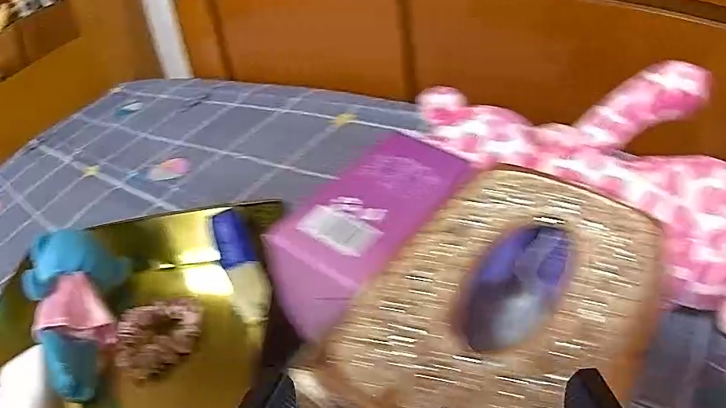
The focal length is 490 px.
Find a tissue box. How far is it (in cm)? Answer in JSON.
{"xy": [326, 249], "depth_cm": 23.5}
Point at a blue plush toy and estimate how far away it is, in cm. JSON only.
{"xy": [61, 252], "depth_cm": 30.1}
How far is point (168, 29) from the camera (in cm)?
167.1
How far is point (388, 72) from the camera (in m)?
0.599
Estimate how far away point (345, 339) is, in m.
0.183
